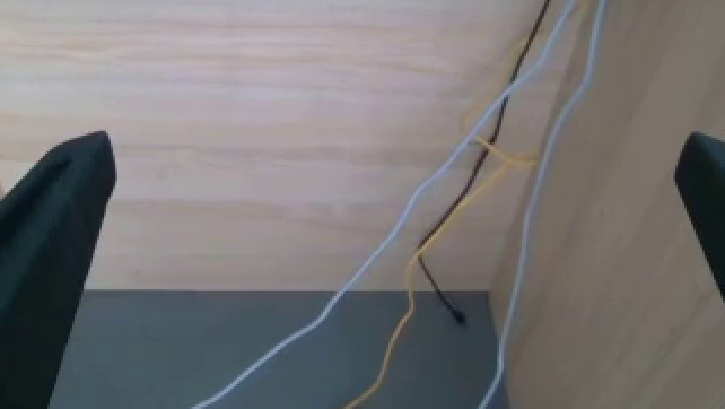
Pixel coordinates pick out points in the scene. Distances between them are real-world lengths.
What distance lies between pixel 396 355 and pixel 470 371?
11.2 cm

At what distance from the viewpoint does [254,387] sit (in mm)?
1105

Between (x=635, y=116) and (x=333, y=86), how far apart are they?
350mm

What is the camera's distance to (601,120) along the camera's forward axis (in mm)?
827

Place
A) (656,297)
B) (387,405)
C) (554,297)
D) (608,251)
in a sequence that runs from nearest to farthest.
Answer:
(656,297), (608,251), (554,297), (387,405)

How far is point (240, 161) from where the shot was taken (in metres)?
1.004

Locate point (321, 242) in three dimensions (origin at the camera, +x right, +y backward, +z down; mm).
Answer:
(-57, -1128, 60)

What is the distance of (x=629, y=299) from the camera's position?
77.0 cm

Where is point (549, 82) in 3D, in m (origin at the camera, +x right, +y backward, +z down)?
(0.227, -0.922, -0.144)

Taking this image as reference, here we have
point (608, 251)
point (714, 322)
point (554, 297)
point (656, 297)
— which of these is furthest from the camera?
point (554, 297)

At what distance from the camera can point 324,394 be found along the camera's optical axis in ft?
3.625

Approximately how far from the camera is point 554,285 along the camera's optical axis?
3.155ft

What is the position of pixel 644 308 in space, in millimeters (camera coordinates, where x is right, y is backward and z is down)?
(272, -744, 101)

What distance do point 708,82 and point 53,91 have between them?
0.708 meters

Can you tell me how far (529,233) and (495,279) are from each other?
0.532 feet

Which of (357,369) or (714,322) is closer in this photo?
(714,322)

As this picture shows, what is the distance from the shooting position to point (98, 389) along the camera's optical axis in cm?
108.5

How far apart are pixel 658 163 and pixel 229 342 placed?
2.232 ft

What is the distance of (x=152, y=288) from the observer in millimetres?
1189

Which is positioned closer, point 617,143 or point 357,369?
point 617,143

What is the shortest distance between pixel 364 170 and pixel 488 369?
1.195 feet

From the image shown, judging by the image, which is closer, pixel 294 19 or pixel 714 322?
pixel 714 322

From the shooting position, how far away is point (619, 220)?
31.17 inches
